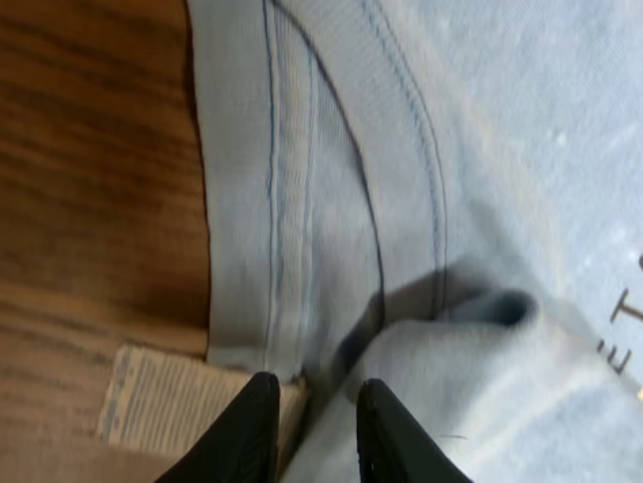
Counting only the direction the gripper points, the cloth at column 472, row 145 is ahead of the jaw tips by 4.0 cm.
The cloth at column 472, row 145 is positioned to the gripper's right.
